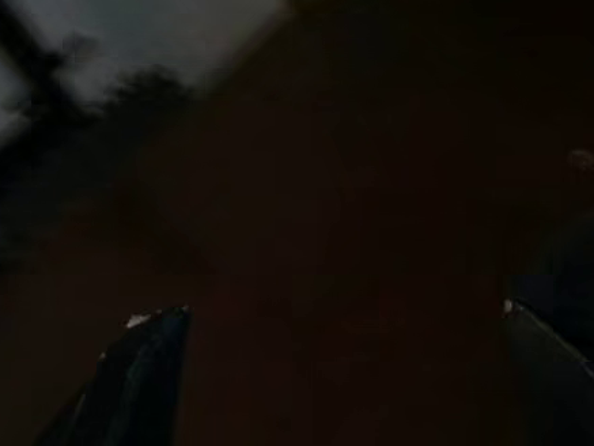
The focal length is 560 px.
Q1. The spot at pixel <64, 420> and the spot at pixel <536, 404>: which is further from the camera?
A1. the spot at pixel <536, 404>

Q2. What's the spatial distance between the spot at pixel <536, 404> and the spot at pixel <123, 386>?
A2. 2.7 in

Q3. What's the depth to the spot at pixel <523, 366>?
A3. 4.0 in

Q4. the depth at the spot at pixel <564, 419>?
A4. 3.4 in

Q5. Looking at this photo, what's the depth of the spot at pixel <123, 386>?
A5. 3.2 in

